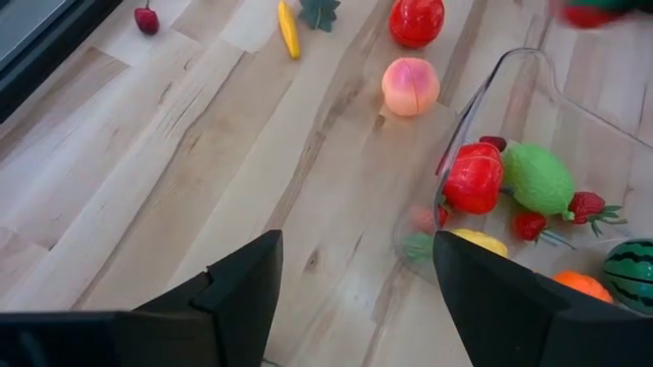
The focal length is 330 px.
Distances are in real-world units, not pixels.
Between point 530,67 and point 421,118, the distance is sixteen centimetres.
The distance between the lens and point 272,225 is twenty-seven centimetres.
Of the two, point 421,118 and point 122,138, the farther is point 421,118.
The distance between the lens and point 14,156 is twenty-six centimetres.
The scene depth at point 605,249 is thirty-one centimetres.
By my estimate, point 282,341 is twenty-five centimetres from the camera.
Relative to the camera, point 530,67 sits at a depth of thirty-seven centimetres.
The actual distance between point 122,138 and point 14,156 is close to eight centimetres.
